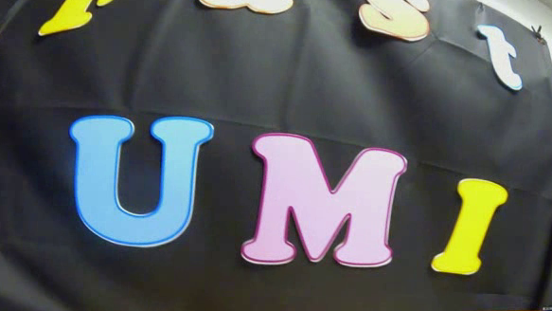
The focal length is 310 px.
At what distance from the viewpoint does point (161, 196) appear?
611 mm

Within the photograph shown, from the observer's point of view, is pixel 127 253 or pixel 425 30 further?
pixel 425 30

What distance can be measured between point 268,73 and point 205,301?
602 mm

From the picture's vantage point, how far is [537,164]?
2.291 ft

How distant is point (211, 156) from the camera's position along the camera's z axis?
0.632 metres

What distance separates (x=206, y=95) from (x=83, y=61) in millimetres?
364

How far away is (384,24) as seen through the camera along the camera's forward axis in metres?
0.690

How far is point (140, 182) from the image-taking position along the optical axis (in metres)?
0.610

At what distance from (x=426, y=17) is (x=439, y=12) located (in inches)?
2.64

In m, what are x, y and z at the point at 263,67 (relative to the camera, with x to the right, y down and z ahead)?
(-0.031, -0.226, 0.659)

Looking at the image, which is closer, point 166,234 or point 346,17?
point 166,234

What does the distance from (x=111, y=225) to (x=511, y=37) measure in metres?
1.304

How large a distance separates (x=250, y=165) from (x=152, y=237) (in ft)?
0.908

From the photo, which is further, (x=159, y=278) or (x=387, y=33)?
(x=387, y=33)

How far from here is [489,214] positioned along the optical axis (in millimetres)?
670

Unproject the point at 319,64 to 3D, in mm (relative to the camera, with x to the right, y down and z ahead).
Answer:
(93, -244, 670)

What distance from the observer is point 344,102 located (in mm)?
667

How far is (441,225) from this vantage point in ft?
2.166

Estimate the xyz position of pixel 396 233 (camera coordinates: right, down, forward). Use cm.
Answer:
(28.4, 20.2, 65.0)

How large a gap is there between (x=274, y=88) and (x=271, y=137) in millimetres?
123

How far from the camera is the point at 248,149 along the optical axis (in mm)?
639
